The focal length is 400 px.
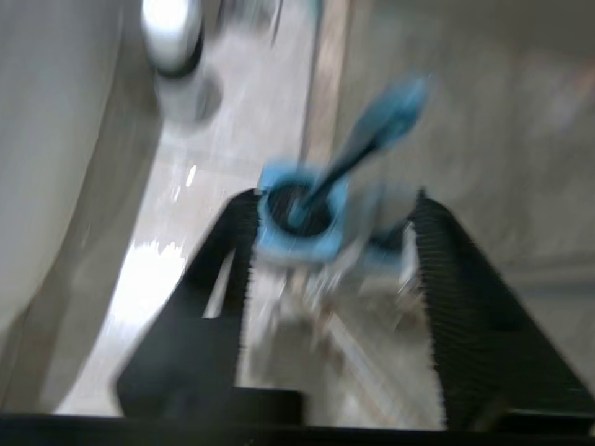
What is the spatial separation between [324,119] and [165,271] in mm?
338

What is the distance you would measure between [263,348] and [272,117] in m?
0.366

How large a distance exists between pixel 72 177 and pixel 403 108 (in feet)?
1.619

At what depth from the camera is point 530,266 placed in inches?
26.76

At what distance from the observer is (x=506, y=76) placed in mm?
763

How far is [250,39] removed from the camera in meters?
0.675

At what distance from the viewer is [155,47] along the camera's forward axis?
43.3 cm

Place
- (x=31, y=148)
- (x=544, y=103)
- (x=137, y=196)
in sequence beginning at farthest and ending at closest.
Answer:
(x=544, y=103), (x=137, y=196), (x=31, y=148)

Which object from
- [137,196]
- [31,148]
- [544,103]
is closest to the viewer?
[31,148]

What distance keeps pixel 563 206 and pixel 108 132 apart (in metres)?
0.781

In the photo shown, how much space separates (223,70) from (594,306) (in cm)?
75.2

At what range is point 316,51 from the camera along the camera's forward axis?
0.680m

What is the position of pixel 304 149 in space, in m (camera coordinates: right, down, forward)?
(0.010, -0.120, 0.655)

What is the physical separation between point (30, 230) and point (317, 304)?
373 mm

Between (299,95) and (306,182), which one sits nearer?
(306,182)

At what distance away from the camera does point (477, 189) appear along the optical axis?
0.691 metres

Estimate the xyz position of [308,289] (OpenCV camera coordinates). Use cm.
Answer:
(1.5, 9.4, 56.3)

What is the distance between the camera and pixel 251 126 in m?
0.647

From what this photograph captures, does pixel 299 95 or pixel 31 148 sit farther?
pixel 299 95

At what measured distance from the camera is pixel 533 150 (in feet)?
2.405

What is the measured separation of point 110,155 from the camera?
584mm

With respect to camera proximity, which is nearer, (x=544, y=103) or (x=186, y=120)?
(x=186, y=120)

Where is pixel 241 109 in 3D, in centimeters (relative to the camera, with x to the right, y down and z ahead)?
(-9.1, -18.4, 64.8)
